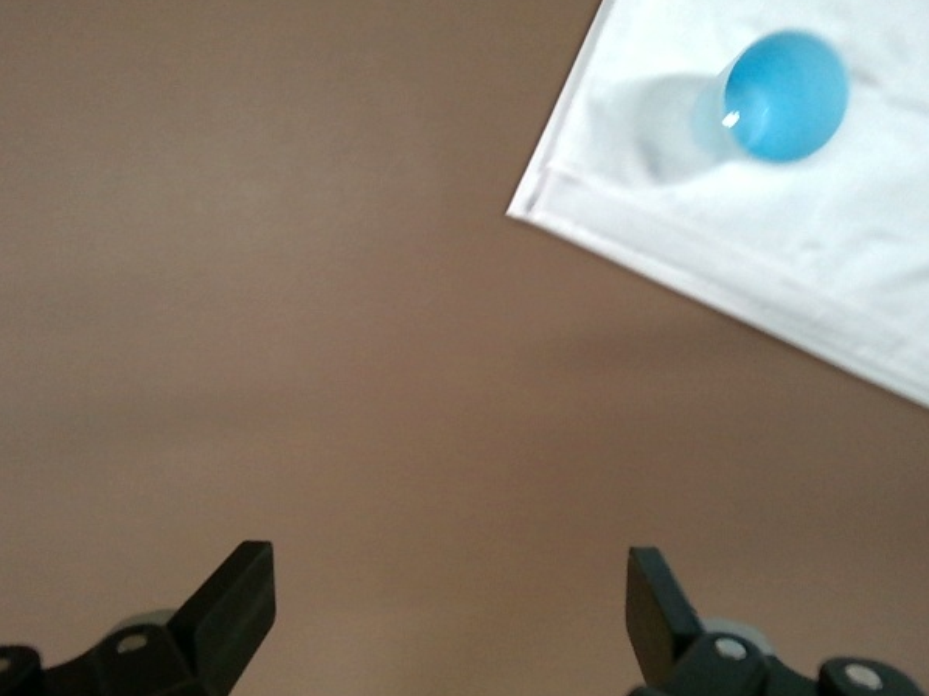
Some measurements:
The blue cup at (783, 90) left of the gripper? no
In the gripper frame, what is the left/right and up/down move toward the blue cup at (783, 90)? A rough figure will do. right: 21 cm; up: 22 cm
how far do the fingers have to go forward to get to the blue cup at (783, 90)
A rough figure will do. ~27 cm
